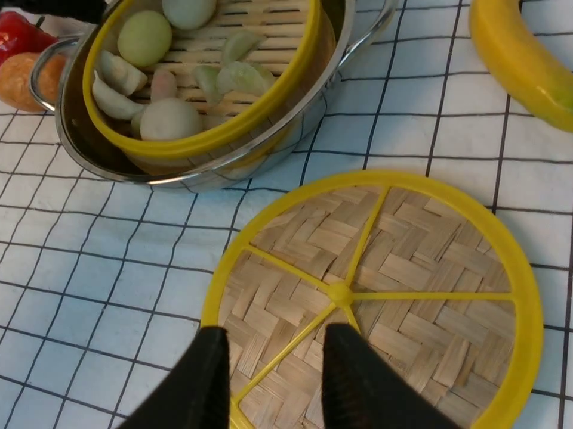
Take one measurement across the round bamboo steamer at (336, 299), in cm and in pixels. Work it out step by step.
Real size ≈ 21.7 cm
Edges: (206, 299), (539, 300)
Apparent size = √((539 - 206)² + (300 - 299)²) = 333 px
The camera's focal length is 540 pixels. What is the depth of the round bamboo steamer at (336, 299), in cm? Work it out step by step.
Distance from the camera = focal length · real size / apparent size = 540 · 21.7 / 333 = 35.2 cm
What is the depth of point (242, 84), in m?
0.45
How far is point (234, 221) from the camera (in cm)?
44.4
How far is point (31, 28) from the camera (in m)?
0.61
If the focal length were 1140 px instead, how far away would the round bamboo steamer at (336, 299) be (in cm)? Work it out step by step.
Distance from the camera = focal length · real size / apparent size = 1140 · 21.7 / 333 = 74.3 cm
